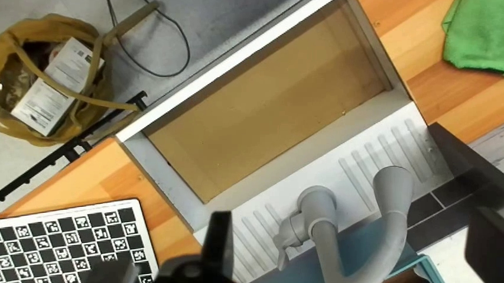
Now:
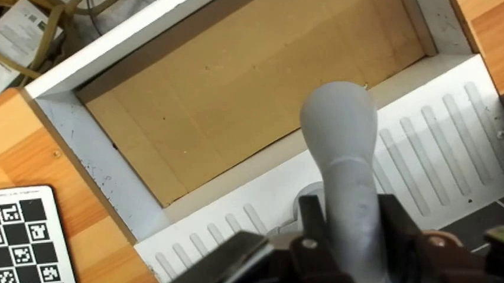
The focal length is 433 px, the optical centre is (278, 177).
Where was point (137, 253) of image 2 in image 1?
[195, 239]
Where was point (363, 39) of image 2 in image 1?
[340, 81]
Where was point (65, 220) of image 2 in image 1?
[147, 220]
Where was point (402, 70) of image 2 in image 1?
[369, 99]
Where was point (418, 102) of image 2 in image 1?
[375, 133]
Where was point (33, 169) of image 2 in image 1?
[125, 188]
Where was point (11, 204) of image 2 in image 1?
[112, 212]
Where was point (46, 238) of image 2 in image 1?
[135, 233]
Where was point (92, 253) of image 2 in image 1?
[166, 240]
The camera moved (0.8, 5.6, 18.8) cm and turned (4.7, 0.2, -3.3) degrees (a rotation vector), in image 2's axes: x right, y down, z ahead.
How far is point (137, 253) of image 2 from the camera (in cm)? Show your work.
Match in image 1: (195, 239)
Lens distortion: small
With the camera's turn undone = (195, 239) rotated by (-4.7, -0.2, 3.3) degrees = (188, 271)
Shift in x = 188 − 137 = 51 px
Pixels from centre = 188 − 278 = -90 px
Depth = (focal length × move right − pixels from centre × move ahead) ÷ shift = (433 × 0.8 − (-90) × 18.8) ÷ 51 = (346.4 − (-1692)) ÷ 51 = 2038.4 ÷ 51 = 40.0 cm
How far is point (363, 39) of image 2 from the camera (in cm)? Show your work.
Match in image 1: (340, 81)
Lens distortion: small
With the camera's turn undone = (340, 81) rotated by (-4.7, -0.2, 3.3) degrees = (342, 121)
Shift in y = 121 − 39 = 82 px
Pixels from centre = 121 − 177 = -56 px
Depth = (focal length × move down − pixels from centre × move ahead) ÷ shift = (433 × 5.6 − (-56) × 18.8) ÷ 82 = (2424.8 − (-1052.8)) ÷ 82 = 3477.6 ÷ 82 = 42.4 cm
